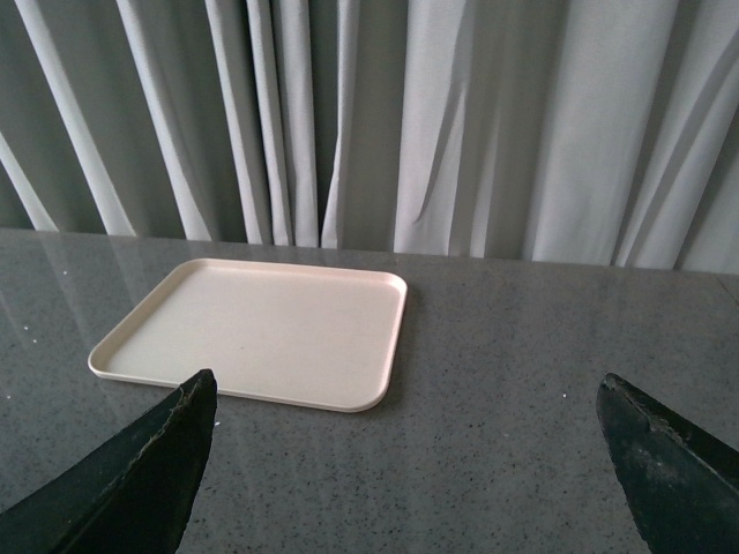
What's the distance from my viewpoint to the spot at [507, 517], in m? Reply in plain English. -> 0.321 m from the camera.
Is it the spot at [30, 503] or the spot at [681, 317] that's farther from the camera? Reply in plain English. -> The spot at [681, 317], it's more distant.
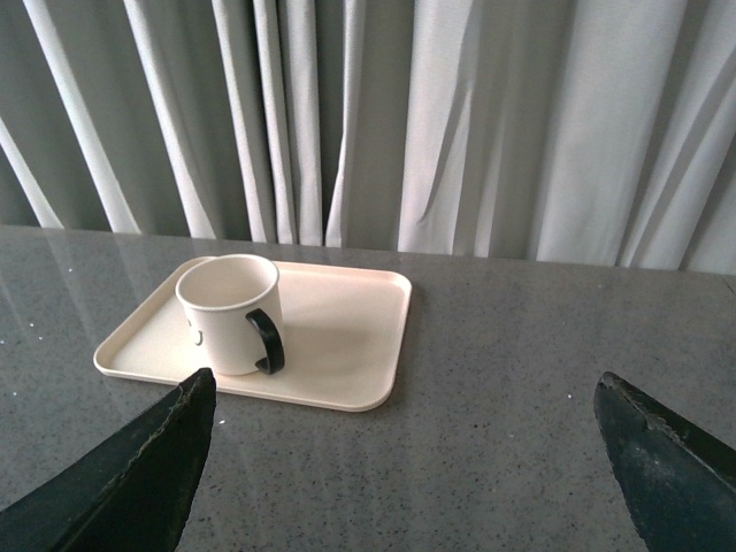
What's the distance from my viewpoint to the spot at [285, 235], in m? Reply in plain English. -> 0.679 m from the camera.
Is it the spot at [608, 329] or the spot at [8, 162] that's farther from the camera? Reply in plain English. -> The spot at [8, 162], it's more distant.
